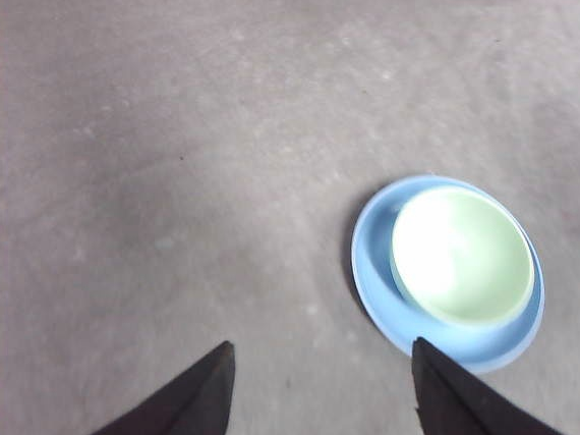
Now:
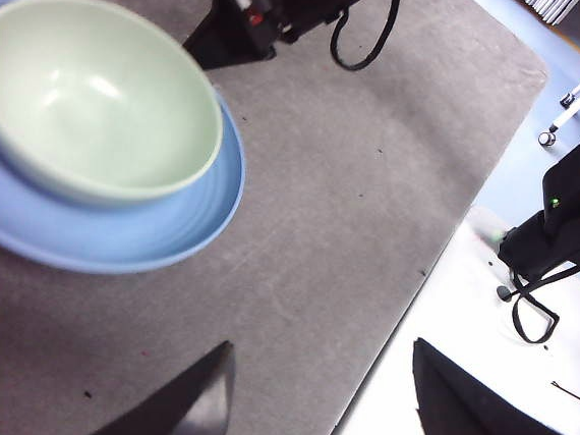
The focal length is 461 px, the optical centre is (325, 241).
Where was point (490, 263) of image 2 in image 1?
out of view
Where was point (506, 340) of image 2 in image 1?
out of view
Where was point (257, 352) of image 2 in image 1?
out of view
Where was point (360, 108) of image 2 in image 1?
out of view
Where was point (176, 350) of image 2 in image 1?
out of view
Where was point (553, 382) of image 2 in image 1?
out of view
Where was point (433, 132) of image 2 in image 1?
out of view
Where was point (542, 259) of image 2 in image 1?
out of view
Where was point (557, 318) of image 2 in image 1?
out of view
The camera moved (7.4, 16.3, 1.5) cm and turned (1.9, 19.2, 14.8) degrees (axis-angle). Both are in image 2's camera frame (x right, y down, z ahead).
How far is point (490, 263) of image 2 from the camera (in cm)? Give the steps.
Match in image 1: out of view, so can't triangulate
Depth by eye ≈ 53.4 cm
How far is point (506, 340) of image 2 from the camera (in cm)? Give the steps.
Match in image 1: out of view, so can't triangulate
Depth by eye ≈ 48.2 cm
